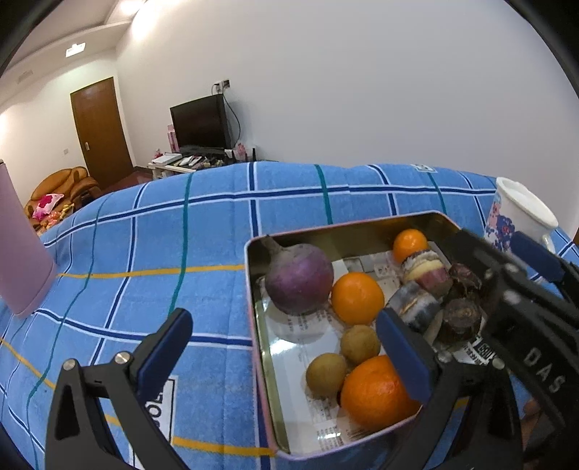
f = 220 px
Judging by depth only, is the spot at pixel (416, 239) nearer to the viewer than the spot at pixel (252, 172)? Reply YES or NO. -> YES
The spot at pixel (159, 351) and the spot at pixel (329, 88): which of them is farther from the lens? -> The spot at pixel (329, 88)
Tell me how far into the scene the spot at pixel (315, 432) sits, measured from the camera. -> 0.097 metres
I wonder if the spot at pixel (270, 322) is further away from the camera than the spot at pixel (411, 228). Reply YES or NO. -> NO
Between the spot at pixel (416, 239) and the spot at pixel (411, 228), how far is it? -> 0.024 metres
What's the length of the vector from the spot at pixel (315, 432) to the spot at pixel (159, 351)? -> 0.101 metres
